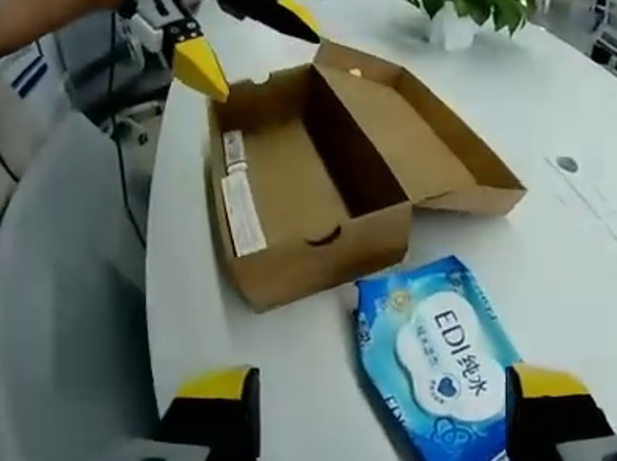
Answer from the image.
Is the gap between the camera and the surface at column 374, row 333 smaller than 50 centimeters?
yes
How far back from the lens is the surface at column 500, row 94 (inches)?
19.8 inches
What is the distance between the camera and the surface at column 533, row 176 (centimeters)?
37.0 centimeters
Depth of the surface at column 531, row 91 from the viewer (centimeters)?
51.0 centimeters
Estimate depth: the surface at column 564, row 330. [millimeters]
243 millimeters
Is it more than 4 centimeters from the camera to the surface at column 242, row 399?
yes
